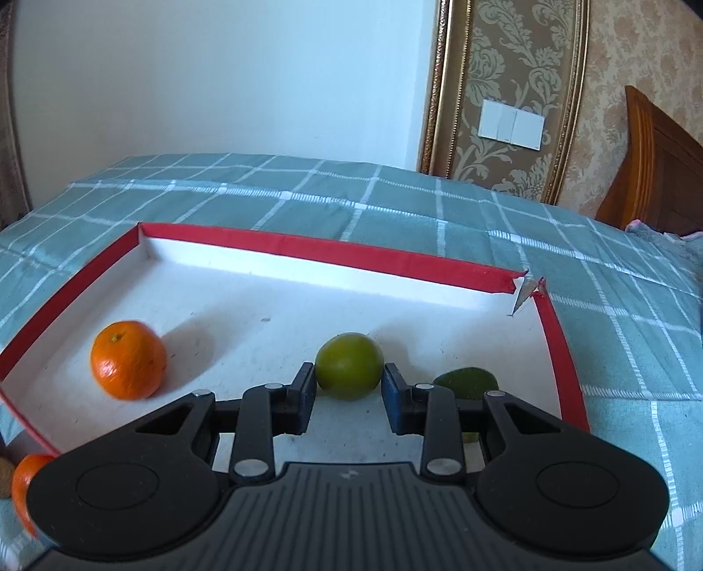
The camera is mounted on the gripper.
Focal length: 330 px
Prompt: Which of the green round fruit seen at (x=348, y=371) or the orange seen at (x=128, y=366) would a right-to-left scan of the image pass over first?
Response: The green round fruit.

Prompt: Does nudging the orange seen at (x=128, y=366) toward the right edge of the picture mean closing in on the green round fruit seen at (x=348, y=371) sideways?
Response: Yes.

